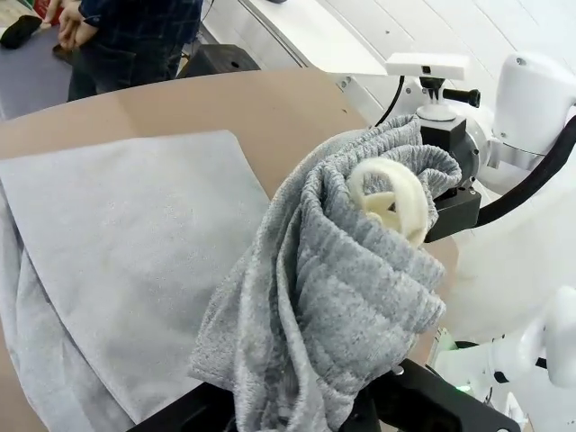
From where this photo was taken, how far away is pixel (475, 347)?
The camera sees pixel (475, 347) at a depth of 63.9cm.
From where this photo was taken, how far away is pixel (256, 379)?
The camera sees pixel (256, 379) at a depth of 8.6cm.
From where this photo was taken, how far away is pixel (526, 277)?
The camera sees pixel (526, 277) at a depth of 143.1cm.
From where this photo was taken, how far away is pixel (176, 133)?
The camera sees pixel (176, 133) at a depth of 38.1cm.
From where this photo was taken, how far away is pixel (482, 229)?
The camera sees pixel (482, 229) at a depth of 152.2cm.
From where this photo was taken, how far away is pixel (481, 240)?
The camera sees pixel (481, 240) at a depth of 153.8cm.
